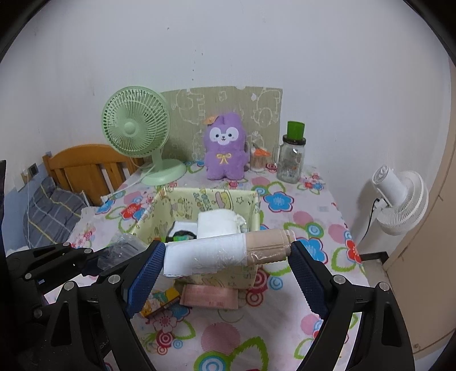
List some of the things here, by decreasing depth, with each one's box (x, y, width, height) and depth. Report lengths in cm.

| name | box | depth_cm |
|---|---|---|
| purple plush toy | [203, 112, 46, 68] | 51.9 |
| glass jar | [273, 135, 33, 49] | 48.4 |
| green fan | [102, 86, 84, 100] | 38.0 |
| small yellow box | [132, 187, 128, 102] | 36.2 |
| white paper roll | [197, 209, 49, 30] | 27.3 |
| pink box | [180, 284, 59, 26] | 25.1 |
| small yellow box | [140, 287, 40, 31] | 22.3 |
| clear plastic bag | [97, 232, 51, 39] | 12.4 |

